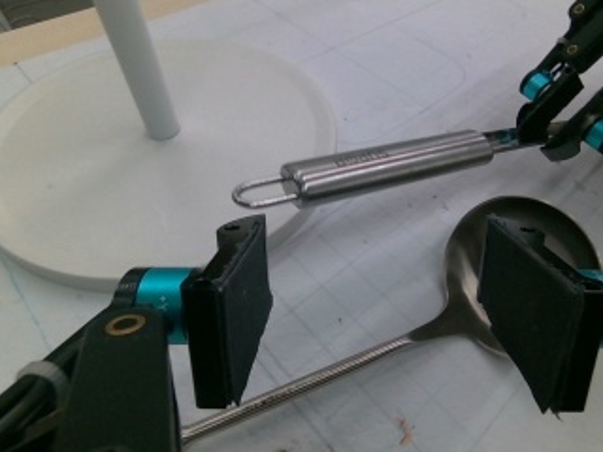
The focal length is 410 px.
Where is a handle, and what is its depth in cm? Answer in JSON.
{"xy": [330, 177], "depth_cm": 17.7}
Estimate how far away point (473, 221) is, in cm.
18.7
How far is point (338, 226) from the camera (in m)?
0.225
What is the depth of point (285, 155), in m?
0.241
